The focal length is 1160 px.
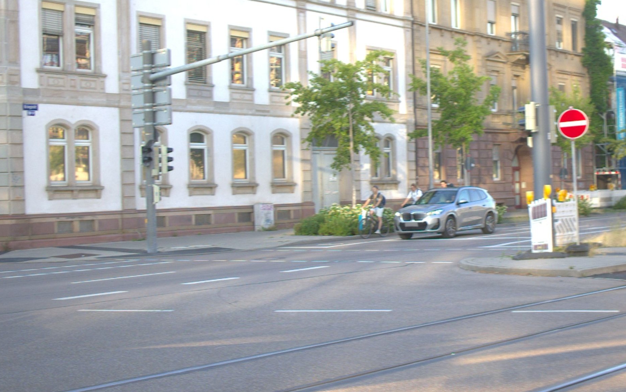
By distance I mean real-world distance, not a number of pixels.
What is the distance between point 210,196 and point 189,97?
12.1 ft

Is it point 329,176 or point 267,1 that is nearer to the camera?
point 267,1

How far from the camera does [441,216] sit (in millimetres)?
36317

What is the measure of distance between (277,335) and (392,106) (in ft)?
105

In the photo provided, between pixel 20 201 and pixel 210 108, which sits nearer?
pixel 20 201

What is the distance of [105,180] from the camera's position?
3781 centimetres

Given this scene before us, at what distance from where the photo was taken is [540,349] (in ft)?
34.2

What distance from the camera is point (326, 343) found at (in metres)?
11.4

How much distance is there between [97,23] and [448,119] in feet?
57.4

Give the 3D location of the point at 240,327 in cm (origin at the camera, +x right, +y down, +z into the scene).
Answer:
(-82, 147, 1300)

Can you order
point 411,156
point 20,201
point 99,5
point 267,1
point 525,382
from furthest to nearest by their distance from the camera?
1. point 411,156
2. point 267,1
3. point 99,5
4. point 20,201
5. point 525,382

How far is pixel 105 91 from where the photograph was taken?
124ft

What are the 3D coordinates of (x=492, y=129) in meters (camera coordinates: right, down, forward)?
(7.57, -2.76, 48.73)

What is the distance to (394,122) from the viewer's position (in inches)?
2045

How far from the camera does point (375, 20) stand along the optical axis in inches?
1999

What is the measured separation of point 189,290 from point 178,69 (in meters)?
15.8

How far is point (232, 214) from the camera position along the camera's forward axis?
42879 mm

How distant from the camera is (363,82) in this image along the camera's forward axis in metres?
42.0

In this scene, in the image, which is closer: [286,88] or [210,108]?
[210,108]

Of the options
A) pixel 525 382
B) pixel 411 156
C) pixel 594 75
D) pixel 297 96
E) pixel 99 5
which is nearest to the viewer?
pixel 525 382

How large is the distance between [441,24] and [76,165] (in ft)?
78.1

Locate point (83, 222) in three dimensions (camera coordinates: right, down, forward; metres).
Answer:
(-7.31, 0.84, 36.88)

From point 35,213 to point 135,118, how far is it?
5.31 metres
